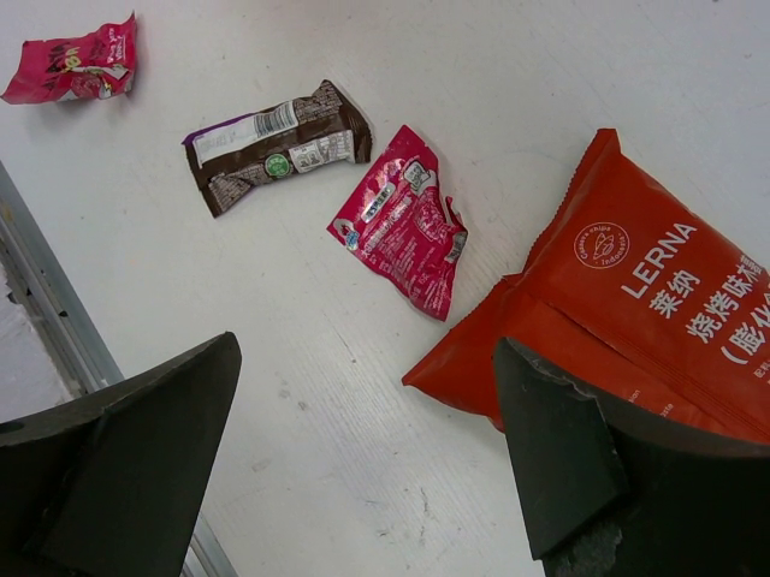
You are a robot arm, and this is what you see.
- Along the line the hand is pointing, how far ahead of the fingertips does the pink candy packet at column 404, row 231 lie?
- The fingertips would draw level with the pink candy packet at column 404, row 231 after a forward move of 14.4 cm.
- How far does the hand need to go straight ahead to be even with the red chip bag at column 632, row 295?
- To be level with the red chip bag at column 632, row 295, the gripper must still advance 6.2 cm.
- If I wanted my jaws lined up with the pink candy packet at column 404, row 231, how far would I slide sideways?
- The off-center distance of the pink candy packet at column 404, row 231 from the gripper centerline is 1.8 cm to the right.
- Which way to the red chip bag at column 632, row 295 from the tool tip, left or right?
- For alignment with the red chip bag at column 632, row 295, the direction of travel is right.
